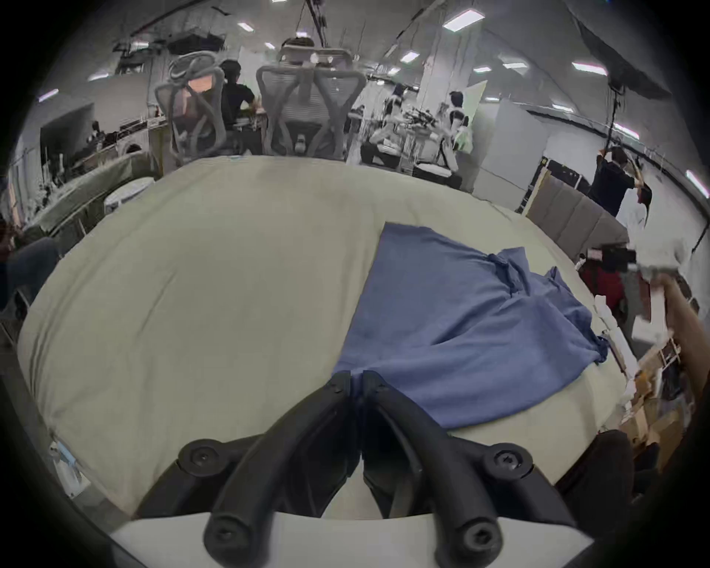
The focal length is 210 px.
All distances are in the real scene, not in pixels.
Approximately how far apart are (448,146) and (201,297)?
3220mm

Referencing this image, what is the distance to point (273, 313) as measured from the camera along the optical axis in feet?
0.75

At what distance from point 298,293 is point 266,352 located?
8.8 cm

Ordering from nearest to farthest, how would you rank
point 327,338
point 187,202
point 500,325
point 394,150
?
point 327,338, point 500,325, point 187,202, point 394,150

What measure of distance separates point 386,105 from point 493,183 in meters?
2.11

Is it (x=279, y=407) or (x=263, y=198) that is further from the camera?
(x=263, y=198)

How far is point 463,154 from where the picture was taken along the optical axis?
9.263ft

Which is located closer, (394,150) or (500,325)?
(500,325)

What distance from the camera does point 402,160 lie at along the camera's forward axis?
10.939 feet

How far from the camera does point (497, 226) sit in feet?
2.20

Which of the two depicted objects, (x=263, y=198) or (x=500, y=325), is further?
(x=263, y=198)

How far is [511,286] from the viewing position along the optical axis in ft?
1.14

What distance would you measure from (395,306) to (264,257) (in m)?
0.20

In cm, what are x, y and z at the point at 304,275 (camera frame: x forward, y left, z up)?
(28.5, 7.0, 1.3)

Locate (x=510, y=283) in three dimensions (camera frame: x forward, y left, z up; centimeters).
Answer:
(35.0, -31.1, 0.2)

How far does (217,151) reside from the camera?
987 mm

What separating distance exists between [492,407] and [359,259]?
0.913 ft

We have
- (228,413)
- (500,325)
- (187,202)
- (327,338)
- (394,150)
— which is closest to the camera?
(228,413)

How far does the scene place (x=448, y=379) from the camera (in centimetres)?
18.7

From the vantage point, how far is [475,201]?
2.909 feet

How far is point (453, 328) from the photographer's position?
0.820 ft

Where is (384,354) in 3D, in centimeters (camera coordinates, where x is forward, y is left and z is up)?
(21.2, -3.1, -7.3)

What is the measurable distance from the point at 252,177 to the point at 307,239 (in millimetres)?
420
